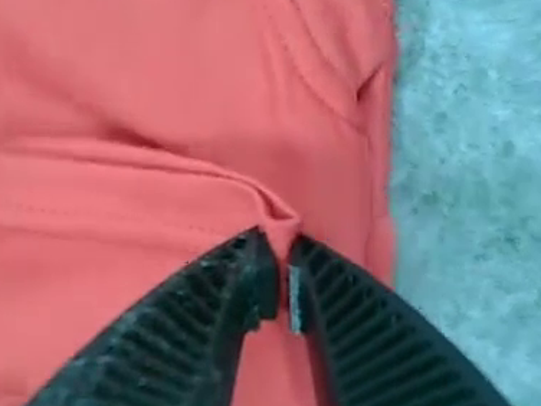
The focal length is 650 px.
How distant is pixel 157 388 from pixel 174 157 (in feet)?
0.231

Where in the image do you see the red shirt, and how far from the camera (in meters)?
(84, 15), 0.149 meters

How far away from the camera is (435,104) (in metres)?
0.174

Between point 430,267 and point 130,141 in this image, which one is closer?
point 130,141

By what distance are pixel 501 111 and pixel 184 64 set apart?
8.6 centimetres

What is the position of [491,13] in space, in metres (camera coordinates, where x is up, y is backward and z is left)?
(0.050, -0.168, -0.059)

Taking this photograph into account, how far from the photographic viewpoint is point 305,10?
0.485 ft

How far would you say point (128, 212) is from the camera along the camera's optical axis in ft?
0.513

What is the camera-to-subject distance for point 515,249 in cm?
18.1

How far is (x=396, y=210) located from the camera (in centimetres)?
18.0

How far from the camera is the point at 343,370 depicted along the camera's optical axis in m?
0.096

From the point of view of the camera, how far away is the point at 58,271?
16.1cm

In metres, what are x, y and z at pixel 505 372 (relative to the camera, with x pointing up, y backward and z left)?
(-0.049, -0.189, -0.068)

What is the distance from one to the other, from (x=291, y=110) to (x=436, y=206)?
55mm

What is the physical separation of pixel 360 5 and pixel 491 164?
6.0 centimetres

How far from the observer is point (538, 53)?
0.170m

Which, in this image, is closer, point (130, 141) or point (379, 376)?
point (379, 376)

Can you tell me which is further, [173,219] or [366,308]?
[173,219]
